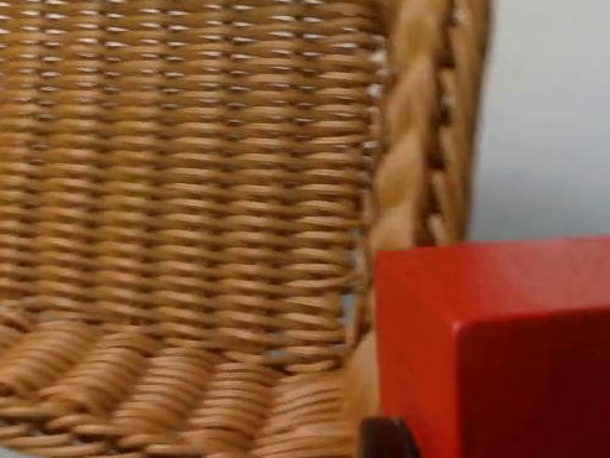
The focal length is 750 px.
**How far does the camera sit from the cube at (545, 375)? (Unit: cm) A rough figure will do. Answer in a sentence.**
The photo places the cube at (545, 375) at a depth of 9 centimeters.

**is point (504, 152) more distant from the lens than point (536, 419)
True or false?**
True

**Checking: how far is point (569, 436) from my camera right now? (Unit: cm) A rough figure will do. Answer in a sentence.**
The distance between the camera and point (569, 436) comes out to 9 centimeters.

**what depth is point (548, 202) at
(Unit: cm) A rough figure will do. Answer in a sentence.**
The distance from the camera to point (548, 202) is 35 centimeters.

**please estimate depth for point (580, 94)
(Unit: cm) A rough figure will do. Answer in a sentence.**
The photo places point (580, 94) at a depth of 35 centimeters.

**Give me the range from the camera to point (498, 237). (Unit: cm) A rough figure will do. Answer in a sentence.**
The depth of point (498, 237) is 35 centimeters.

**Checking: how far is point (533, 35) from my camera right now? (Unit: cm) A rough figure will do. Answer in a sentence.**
From where the picture was taken, point (533, 35) is about 36 centimeters away.

